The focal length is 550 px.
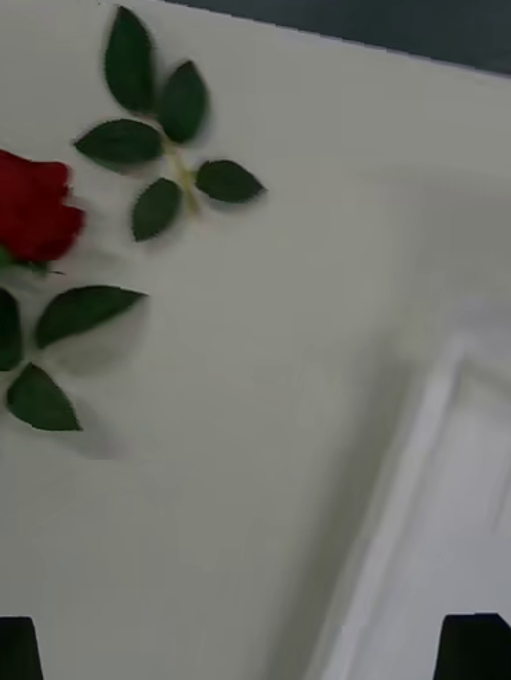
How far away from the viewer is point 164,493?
0.34 metres

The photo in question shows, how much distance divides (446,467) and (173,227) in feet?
0.74

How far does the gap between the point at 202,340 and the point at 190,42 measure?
196 mm

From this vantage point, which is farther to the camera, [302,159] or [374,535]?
[302,159]

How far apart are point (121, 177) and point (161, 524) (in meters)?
0.22

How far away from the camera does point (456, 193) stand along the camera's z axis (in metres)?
0.35

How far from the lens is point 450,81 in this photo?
0.36m

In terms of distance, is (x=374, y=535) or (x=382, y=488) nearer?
(x=374, y=535)

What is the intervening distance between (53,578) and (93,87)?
32.0 cm

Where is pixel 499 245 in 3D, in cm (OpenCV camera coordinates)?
(15.1, -5.8, 34.9)

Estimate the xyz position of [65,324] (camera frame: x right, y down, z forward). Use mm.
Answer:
(-118, -9, 331)

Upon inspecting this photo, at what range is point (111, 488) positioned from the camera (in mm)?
338

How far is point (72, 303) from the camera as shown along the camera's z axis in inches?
13.24

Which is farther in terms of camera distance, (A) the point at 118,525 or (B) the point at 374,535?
(A) the point at 118,525

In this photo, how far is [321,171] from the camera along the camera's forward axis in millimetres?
353

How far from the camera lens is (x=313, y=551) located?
0.34 m

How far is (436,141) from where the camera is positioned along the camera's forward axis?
355 millimetres

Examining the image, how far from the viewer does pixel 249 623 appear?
331mm

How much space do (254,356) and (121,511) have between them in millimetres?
129

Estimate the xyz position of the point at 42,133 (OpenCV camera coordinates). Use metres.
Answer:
(-0.141, -0.136, 0.356)

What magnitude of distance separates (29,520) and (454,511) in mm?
266
